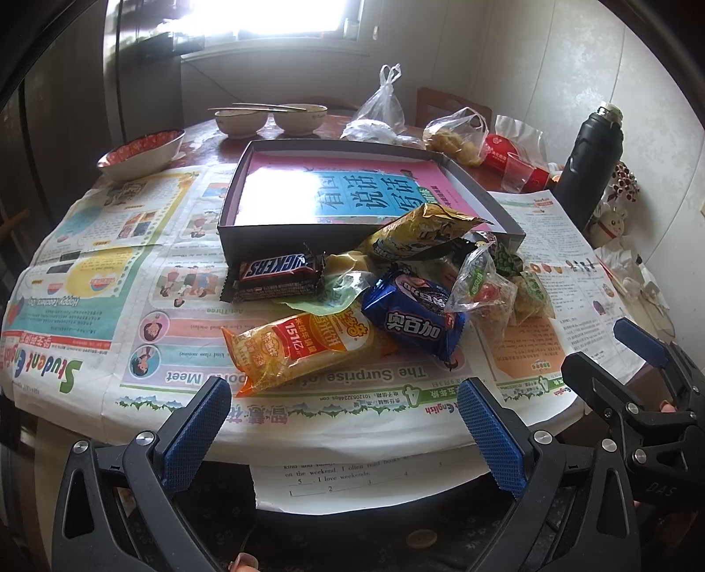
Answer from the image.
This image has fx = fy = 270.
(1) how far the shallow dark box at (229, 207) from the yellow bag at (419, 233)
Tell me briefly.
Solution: Roughly 172 mm in a straight line.
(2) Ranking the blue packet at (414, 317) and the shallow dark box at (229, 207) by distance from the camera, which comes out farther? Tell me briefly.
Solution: I'd go with the shallow dark box.
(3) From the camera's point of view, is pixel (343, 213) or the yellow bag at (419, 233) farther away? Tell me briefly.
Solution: Pixel (343, 213) is the farther one.
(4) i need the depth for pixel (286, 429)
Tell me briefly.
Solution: 134 mm, roughly.
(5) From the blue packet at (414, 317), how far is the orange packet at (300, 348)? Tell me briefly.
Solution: Around 70 mm, point to point.
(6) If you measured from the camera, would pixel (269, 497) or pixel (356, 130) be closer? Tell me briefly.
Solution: Looks like pixel (269, 497).
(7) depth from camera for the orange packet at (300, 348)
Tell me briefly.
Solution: Roughly 145 mm.
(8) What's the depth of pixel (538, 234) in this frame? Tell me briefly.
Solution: It's roughly 348 mm from the lens.
